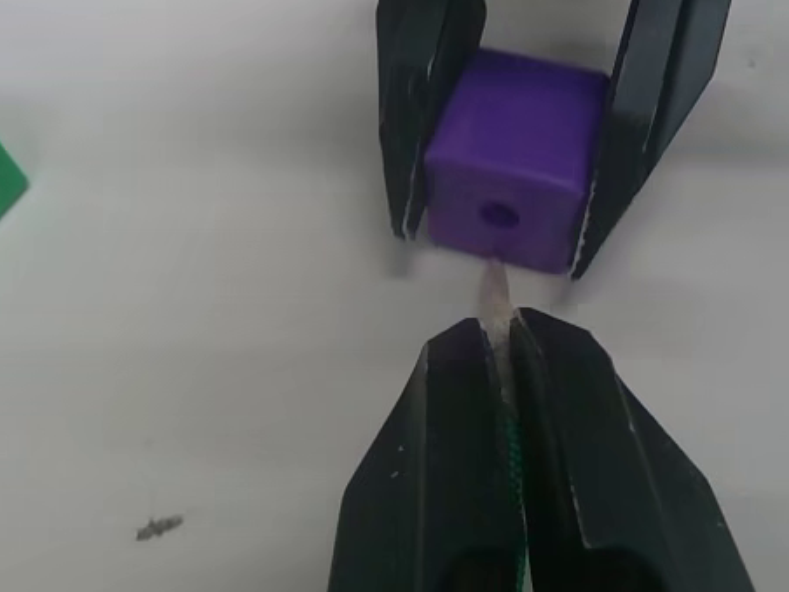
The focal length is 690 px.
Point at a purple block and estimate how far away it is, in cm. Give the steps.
Location: (515, 180)
Edges: (488, 257), (534, 60)
Size in the image = √((534 − 488)² + (257 − 60)²) = 202 px
Physical size ≈ 4.1 cm
Distance from the camera = focal length × physical size ÷ size in the image = 690 × 4.1 ÷ 202 = 14.0 cm
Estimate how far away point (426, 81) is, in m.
0.124
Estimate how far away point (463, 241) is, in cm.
14.8
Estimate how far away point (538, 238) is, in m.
0.140
